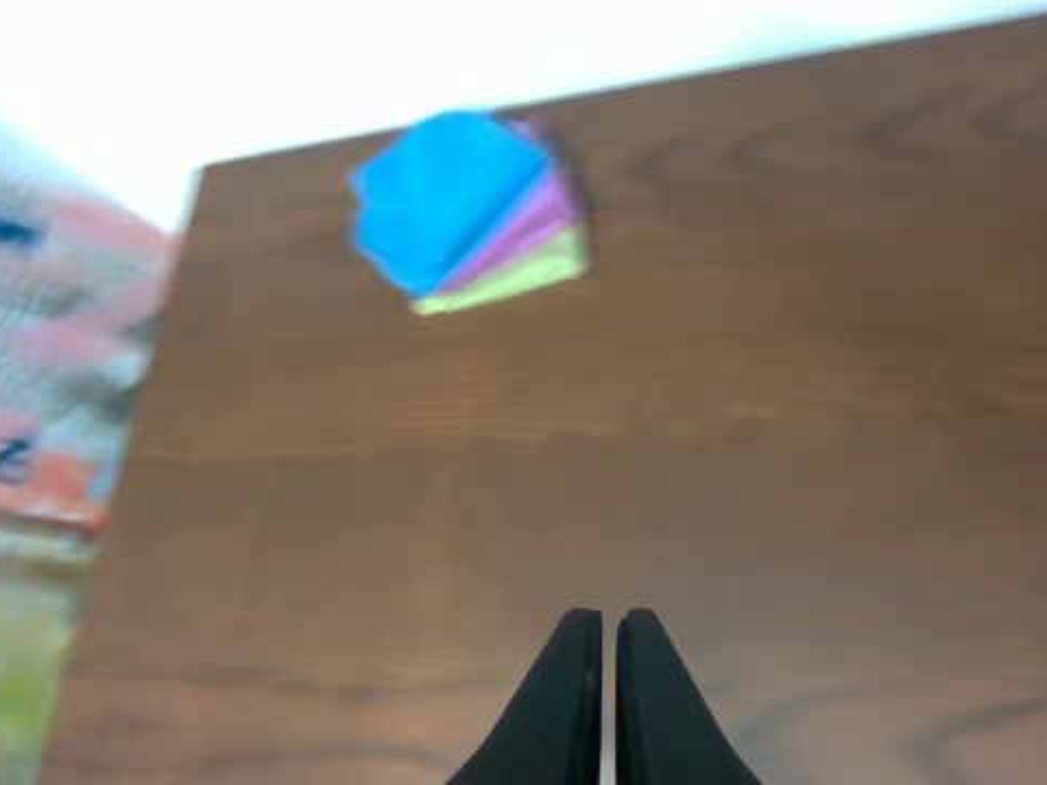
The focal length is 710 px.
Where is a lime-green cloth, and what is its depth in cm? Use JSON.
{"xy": [552, 262], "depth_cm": 61.0}
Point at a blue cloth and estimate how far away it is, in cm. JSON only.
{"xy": [448, 182], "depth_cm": 59.0}
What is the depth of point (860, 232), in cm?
56.7
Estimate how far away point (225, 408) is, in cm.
67.8
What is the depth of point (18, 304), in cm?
84.3
